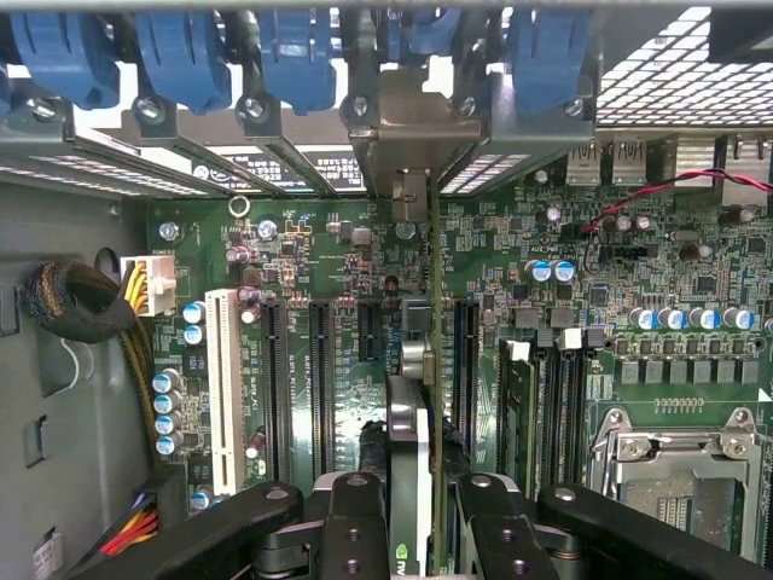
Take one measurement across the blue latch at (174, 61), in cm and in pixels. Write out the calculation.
Real span ≈ 1.3 cm
Opposite edges: (145, 68), (224, 51)
Span in pixels = sqrt((224 - 145)^2 + (68 - 51)^2) = 81 px
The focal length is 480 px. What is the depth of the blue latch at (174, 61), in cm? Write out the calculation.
Distance = focal length * real span / span in pixels = 480 * 1.3 / 81 = 7.7 cm
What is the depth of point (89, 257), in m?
0.172
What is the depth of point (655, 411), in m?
0.207
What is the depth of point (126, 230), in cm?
19.6
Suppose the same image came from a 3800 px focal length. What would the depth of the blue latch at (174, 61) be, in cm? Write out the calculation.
Distance = focal length * real span / span in pixels = 3800 * 1.3 / 81 = 61.0 cm
